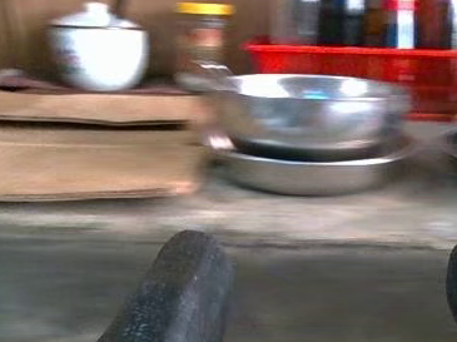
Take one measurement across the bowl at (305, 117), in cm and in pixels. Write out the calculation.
Real span ≈ 12.7 cm
Edges: (217, 114), (402, 121)
Span in the image = √((402 - 217)² + (121 - 114)²) = 185 px
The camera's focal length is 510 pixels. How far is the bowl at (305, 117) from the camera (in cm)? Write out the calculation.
Depth = focal length × real span / span in the image = 510 × 12.7 / 185 = 35.0 cm
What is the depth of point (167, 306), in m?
0.070
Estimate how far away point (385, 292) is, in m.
0.288
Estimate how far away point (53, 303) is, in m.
0.285
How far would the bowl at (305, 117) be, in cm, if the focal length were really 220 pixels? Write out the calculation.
Depth = focal length × real span / span in the image = 220 × 12.7 / 185 = 15.1 cm
